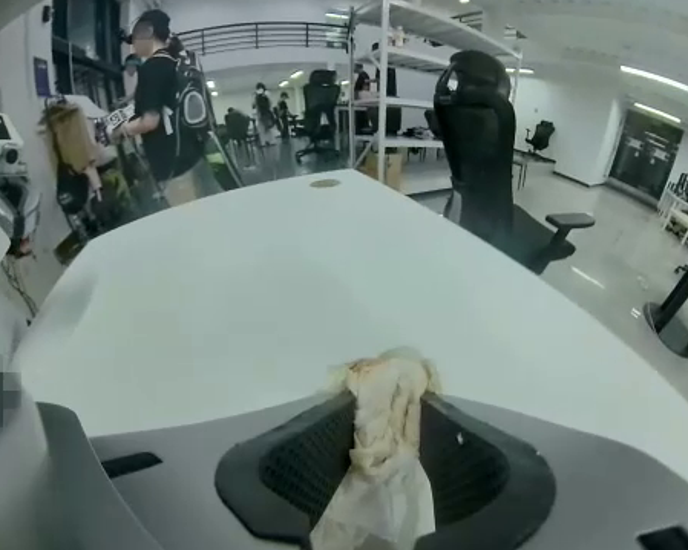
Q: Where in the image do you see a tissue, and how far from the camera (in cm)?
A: [383, 431], 9.3 cm
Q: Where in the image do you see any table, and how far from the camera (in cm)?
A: [238, 276], 20.7 cm
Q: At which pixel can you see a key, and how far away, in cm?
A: No key in view.
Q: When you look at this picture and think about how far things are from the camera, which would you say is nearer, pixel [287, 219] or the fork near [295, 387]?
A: No fork in view.
